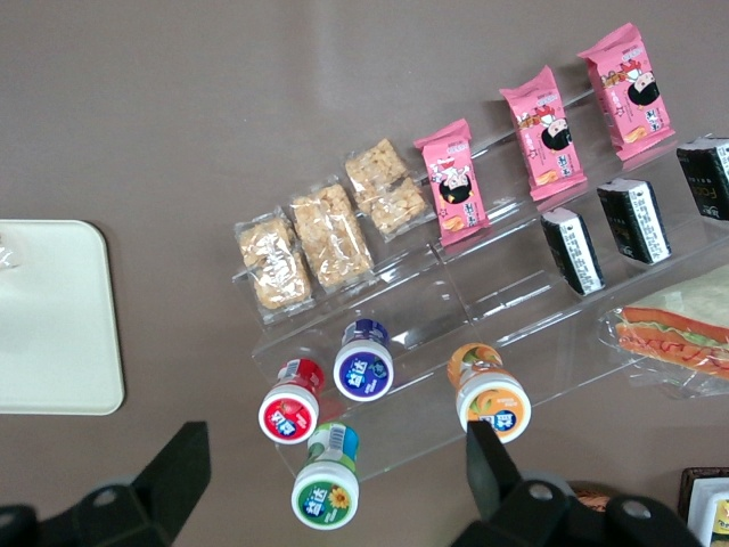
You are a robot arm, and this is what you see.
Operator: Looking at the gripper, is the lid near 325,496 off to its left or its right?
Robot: left
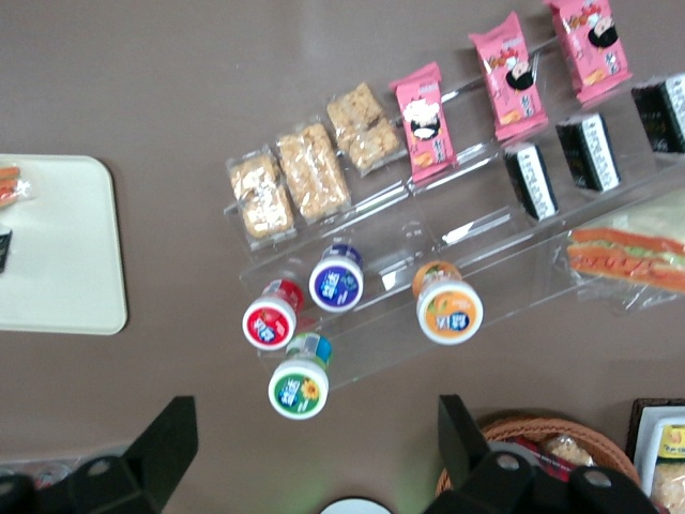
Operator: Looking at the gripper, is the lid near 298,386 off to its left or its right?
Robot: left
